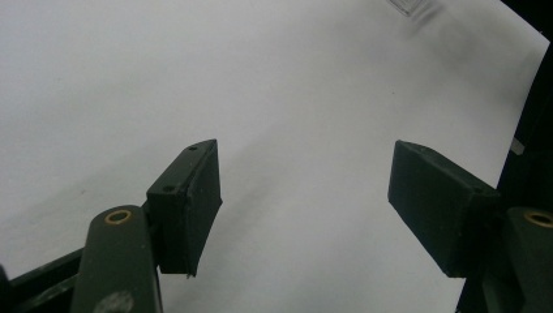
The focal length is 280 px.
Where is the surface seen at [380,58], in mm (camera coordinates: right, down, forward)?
(96, -90, 257)

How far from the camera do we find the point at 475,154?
24.0 centimetres

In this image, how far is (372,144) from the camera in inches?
8.06

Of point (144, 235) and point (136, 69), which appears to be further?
point (136, 69)

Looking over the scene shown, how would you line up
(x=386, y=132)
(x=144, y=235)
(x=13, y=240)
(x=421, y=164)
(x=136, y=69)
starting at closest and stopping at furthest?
1. (x=144, y=235)
2. (x=421, y=164)
3. (x=13, y=240)
4. (x=136, y=69)
5. (x=386, y=132)

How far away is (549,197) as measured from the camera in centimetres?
23.8

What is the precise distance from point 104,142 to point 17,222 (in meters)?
0.048

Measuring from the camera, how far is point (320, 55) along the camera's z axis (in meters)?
0.231

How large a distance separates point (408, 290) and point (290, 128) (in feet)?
0.392

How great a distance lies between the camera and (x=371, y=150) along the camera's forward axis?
0.202 meters

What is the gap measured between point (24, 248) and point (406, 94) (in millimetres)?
269

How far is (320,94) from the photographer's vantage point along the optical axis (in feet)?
0.690

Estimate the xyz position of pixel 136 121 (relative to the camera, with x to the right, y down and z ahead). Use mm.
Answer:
(-76, -19, 154)

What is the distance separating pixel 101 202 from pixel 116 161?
0.022 meters

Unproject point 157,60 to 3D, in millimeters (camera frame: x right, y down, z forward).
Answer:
(-74, -60, 176)

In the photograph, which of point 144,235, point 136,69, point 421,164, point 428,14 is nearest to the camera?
point 144,235

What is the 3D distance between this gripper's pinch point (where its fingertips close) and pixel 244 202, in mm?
53

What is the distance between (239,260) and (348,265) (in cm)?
6.2

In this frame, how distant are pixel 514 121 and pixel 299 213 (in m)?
0.270

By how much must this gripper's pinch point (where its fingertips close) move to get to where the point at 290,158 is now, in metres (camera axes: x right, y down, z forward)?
(-0.001, -0.005, 0.063)

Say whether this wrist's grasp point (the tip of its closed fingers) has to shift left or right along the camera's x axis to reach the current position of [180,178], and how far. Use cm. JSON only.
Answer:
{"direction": "left", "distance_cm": 3.6}

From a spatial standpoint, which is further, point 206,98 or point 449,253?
point 206,98

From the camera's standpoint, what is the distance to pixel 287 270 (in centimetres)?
14.4

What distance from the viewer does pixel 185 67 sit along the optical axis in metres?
0.181

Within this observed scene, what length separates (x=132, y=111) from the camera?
15.6cm

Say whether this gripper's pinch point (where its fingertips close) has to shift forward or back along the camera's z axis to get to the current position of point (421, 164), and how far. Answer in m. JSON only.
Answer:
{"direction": "back", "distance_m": 0.024}

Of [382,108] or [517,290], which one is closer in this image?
[517,290]
